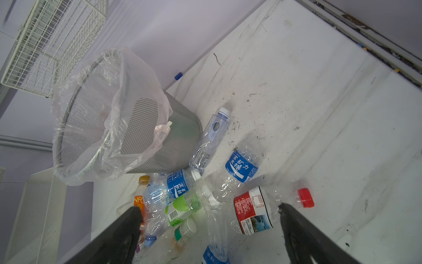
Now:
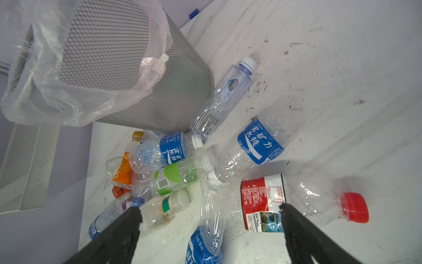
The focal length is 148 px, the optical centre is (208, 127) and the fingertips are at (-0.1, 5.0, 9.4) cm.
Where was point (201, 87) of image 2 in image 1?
[193, 132]
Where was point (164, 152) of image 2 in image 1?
[171, 188]
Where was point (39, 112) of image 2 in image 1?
[94, 174]
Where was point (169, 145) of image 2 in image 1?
[174, 182]
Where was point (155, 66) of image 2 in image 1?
[163, 129]
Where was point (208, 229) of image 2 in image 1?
[216, 244]
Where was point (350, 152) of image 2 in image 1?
[298, 161]
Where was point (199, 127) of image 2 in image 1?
[196, 163]
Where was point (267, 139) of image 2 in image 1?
[244, 163]
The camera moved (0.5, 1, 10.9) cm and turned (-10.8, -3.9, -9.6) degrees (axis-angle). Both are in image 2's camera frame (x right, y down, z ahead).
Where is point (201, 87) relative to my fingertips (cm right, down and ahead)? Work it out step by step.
Match in image 1: (193, 132)
Lens distortion: small, but non-square pixels can throw off triangulation
Depth by eye ≈ 32.6 cm
Right of the camera ≈ -1.6 cm
Down from the camera ≈ -8.3 cm
From the fingertips = (right, down, depth) − fingertips = (-1.6, -8.3, 32.6) − (-0.1, 5.0, 9.4) = (-1.5, -13.3, 23.2) cm
Would closing now pinch that exact spot? no
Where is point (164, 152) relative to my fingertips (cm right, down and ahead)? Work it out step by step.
Match in image 1: (171, 188)
Lens distortion: small, but non-square pixels can throw off triangulation
Depth by eye ≈ 32.0 cm
Right of the camera ≈ -9.6 cm
Down from the camera ≈ 5.0 cm
From the fingertips = (right, down, depth) − fingertips = (-9.6, 5.0, 32.0) − (-0.1, 5.0, 9.4) = (-9.5, 0.0, 22.6) cm
Would closing now pinch that exact spot? no
